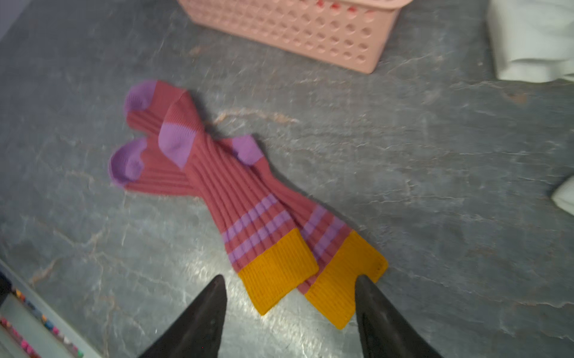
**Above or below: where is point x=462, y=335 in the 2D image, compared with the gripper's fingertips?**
Below.

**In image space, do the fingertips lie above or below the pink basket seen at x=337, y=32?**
Below.

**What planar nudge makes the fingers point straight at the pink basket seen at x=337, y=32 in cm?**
4.6 cm right and 11.5 cm up.

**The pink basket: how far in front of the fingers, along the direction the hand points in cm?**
Approximately 16.8 cm.

